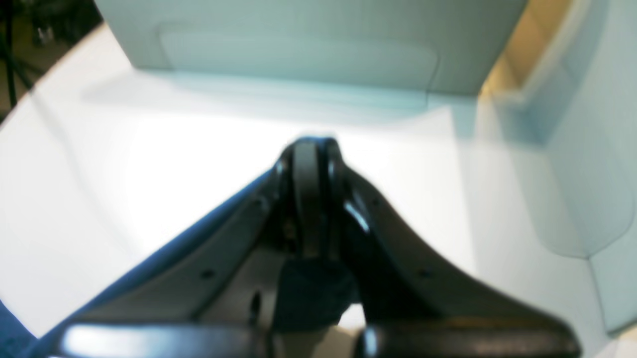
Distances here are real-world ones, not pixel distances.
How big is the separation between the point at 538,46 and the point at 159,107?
728 millimetres

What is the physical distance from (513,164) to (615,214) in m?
0.153

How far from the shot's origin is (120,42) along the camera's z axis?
55.3cm

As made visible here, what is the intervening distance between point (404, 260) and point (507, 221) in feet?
1.382

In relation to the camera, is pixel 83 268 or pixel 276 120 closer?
pixel 83 268

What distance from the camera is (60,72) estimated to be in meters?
0.601

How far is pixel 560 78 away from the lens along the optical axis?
0.441 m

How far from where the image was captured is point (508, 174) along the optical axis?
44.6cm

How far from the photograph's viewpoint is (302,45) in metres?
0.509

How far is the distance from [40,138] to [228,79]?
35.0cm

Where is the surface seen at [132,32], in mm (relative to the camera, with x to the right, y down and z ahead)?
(-368, -289, 531)

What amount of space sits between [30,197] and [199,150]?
0.249 meters

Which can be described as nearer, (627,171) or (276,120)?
(627,171)

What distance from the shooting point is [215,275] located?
57 mm

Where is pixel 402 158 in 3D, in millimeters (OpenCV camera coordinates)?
(143, -36, 466)

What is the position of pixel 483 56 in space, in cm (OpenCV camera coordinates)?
(29.1, -21.8, 48.1)

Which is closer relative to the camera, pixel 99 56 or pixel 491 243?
pixel 491 243

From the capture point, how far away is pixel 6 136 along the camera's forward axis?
0.477 meters

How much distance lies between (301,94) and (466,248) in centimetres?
41.0

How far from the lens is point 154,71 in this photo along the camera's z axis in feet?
1.979

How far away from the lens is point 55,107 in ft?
1.730
